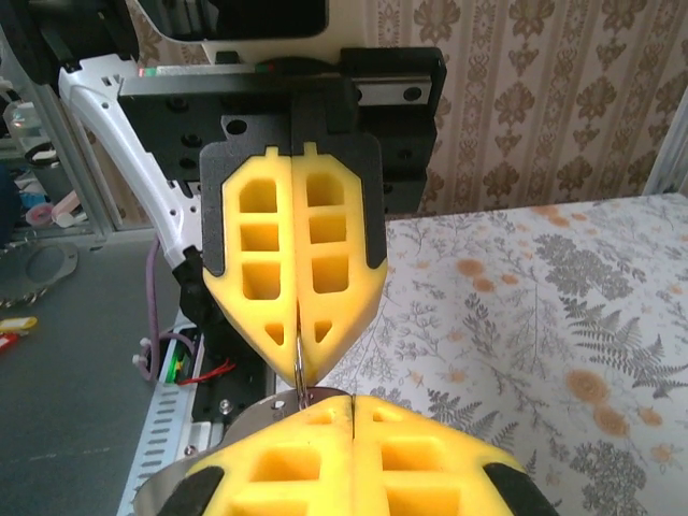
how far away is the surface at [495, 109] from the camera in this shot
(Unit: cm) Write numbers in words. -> sixty-nine centimetres
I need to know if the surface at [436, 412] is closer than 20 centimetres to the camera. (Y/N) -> N
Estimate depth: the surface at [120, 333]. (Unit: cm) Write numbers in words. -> fifty-two centimetres
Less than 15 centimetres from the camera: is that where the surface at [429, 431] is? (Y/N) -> Y
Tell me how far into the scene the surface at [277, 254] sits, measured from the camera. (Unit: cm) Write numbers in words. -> eleven centimetres
